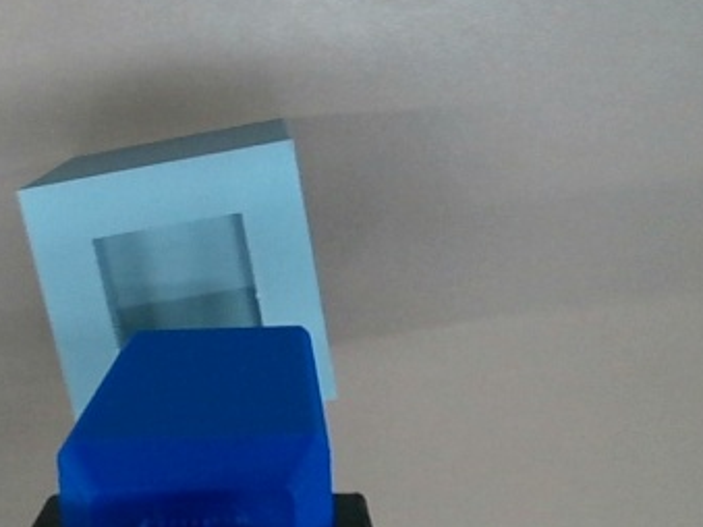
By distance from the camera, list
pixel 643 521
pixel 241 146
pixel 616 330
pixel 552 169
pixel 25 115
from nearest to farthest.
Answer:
pixel 241 146 → pixel 25 115 → pixel 552 169 → pixel 616 330 → pixel 643 521

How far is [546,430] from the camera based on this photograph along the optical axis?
1.221ft

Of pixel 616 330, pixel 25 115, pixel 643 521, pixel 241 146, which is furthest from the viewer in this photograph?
pixel 643 521

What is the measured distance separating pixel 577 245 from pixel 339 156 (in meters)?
0.109

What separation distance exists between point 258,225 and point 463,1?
0.135 metres

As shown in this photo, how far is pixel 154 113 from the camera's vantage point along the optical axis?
0.317 metres

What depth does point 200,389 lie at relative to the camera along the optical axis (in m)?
0.163

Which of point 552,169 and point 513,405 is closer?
point 552,169

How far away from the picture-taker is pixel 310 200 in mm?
333

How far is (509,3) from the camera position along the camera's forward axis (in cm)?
32.2

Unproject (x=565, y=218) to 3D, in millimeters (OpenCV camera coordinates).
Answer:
(89, -19, 348)

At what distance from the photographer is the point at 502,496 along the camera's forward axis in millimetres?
379

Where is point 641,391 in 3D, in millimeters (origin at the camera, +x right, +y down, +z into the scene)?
(128, 56, 372)

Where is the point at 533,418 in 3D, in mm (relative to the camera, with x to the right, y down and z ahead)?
(80, 69, 370)

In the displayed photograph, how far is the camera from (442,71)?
0.326 meters

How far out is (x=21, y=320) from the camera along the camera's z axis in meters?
0.333

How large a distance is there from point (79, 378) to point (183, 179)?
0.077 metres

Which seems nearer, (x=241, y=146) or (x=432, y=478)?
(x=241, y=146)

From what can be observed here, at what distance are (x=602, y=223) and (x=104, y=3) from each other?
0.224 m

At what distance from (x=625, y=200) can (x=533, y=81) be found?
64mm

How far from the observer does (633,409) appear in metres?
0.374

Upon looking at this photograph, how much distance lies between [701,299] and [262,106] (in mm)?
207

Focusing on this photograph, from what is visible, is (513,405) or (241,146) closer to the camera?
(241,146)
